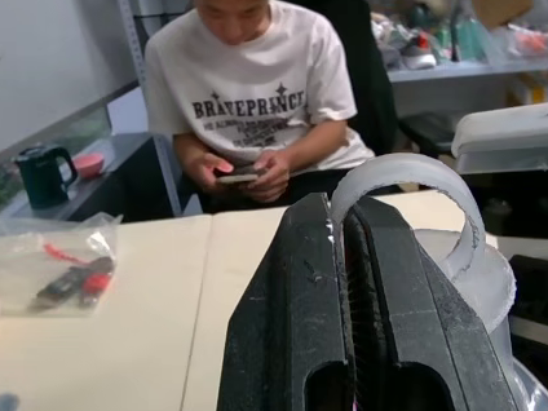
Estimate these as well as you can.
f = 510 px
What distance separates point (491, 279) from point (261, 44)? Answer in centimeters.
93.5

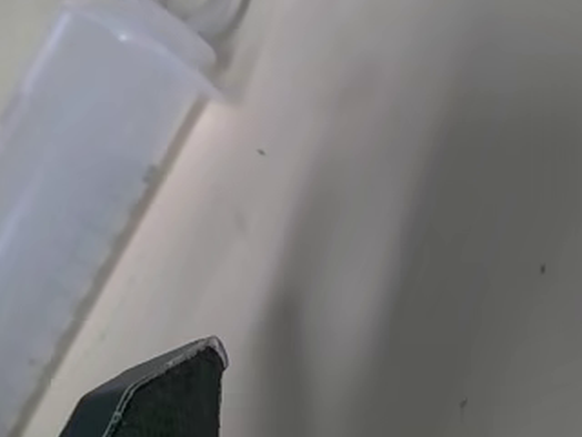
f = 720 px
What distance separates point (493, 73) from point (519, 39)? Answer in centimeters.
1.0

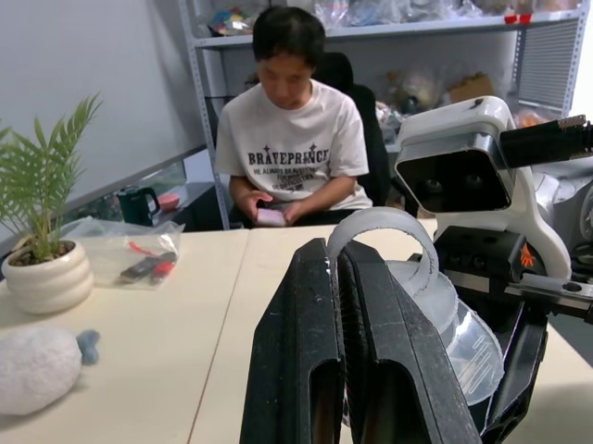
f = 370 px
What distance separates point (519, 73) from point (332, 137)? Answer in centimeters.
116.7

